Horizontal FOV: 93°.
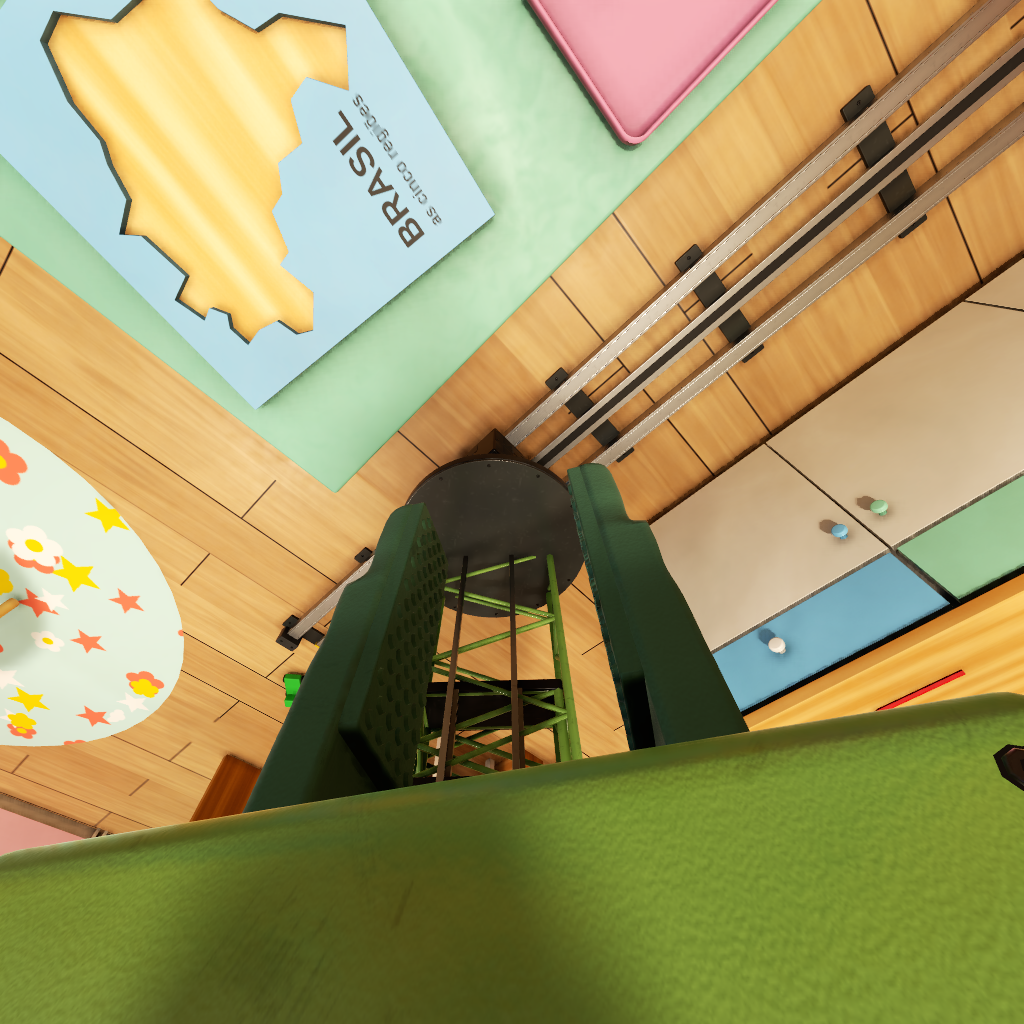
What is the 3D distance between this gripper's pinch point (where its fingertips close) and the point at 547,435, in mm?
1257

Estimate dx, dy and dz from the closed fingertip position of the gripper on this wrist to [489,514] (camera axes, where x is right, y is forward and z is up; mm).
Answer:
(-54, 1062, -10)

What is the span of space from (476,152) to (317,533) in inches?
51.87

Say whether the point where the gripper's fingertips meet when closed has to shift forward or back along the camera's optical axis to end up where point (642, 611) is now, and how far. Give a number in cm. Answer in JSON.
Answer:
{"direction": "back", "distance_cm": 7.0}

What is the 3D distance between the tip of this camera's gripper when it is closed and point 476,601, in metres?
1.201

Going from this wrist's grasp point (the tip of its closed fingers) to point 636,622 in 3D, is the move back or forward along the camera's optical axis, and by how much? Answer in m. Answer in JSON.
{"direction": "back", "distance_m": 0.071}

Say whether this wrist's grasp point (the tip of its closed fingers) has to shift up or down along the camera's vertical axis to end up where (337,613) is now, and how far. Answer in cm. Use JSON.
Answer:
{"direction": "down", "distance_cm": 2.4}

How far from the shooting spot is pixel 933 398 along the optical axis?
103.6 centimetres

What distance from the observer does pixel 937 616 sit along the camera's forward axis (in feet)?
2.573

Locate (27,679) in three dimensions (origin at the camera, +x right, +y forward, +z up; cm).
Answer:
(-184.6, 185.3, -63.8)

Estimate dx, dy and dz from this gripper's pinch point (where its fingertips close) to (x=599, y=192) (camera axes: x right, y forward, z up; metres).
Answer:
(0.080, 0.289, 0.282)

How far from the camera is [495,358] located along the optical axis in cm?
127.0

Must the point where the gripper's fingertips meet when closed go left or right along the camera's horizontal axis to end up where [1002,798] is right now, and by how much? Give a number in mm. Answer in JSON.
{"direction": "right", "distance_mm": 38}

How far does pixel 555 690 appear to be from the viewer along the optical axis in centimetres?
91.2

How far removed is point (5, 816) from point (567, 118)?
3.362 m

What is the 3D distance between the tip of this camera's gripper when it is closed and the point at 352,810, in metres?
0.105

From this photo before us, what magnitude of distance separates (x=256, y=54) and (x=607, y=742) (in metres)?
2.273

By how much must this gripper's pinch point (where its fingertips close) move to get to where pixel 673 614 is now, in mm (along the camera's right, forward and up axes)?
(27, -72, -20)

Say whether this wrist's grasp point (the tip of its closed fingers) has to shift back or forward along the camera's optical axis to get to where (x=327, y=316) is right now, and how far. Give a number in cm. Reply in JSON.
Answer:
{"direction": "forward", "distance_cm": 31.9}

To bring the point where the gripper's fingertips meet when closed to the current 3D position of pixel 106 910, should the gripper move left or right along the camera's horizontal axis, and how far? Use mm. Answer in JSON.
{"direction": "left", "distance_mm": 35}
